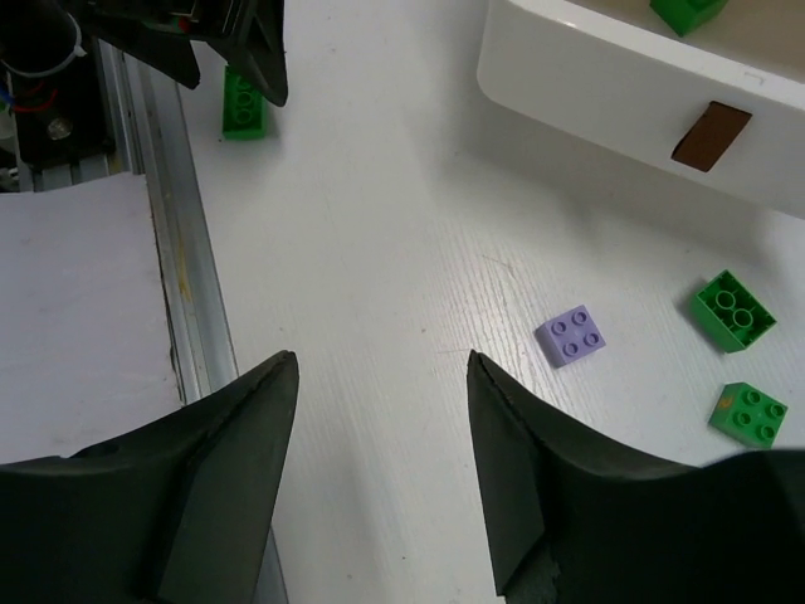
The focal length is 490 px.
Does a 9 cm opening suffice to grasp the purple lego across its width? Yes.
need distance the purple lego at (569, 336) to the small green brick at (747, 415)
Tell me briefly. About 12.3 cm.
